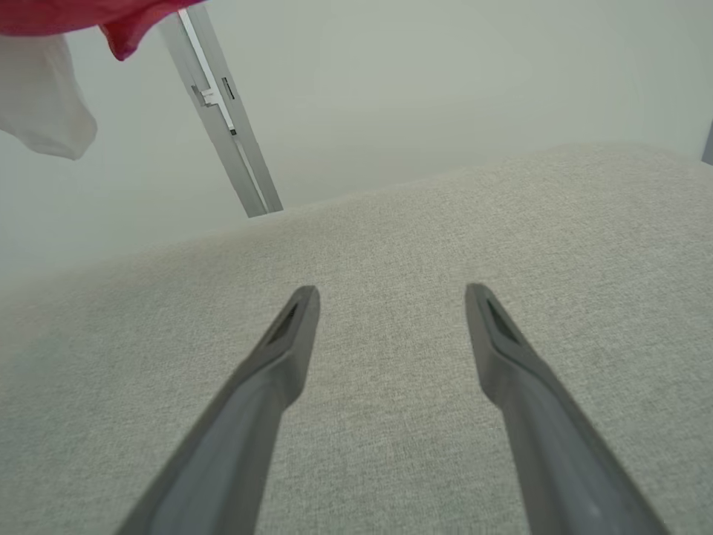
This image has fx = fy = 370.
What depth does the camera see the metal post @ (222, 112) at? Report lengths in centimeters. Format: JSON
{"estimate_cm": 66.6}

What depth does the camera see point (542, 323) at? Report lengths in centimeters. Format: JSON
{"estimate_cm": 21.1}

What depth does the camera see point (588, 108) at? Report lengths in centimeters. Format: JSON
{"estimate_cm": 67.4}

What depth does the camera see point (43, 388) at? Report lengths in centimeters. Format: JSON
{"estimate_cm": 27.1}

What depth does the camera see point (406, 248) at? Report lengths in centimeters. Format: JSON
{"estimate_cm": 30.3}

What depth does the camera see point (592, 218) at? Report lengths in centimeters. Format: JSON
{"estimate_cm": 28.4}

